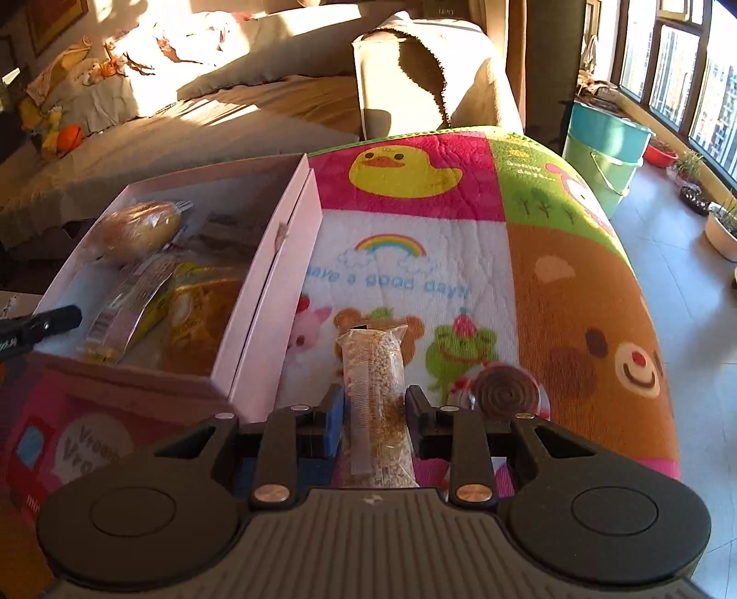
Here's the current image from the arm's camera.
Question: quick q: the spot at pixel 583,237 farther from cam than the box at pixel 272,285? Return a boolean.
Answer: True

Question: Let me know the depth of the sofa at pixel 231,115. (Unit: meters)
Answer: Roughly 0.764 m

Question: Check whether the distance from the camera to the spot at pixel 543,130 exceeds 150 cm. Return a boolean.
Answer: False

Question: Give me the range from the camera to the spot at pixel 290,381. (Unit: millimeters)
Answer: Roughly 201 mm

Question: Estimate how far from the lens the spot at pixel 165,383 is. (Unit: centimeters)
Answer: Roughly 13.3 cm

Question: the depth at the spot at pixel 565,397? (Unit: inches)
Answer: Roughly 7.0 in

